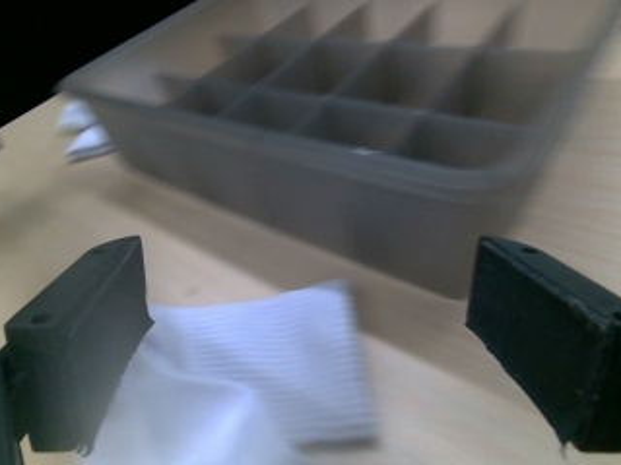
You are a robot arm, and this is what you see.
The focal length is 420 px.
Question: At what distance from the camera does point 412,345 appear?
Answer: 186 mm.

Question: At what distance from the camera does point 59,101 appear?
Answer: 475 mm.

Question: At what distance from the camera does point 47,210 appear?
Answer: 315 mm.

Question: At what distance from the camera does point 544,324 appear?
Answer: 78 mm.

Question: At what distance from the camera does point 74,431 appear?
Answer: 63 mm.

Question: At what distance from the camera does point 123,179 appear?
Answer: 325 mm.

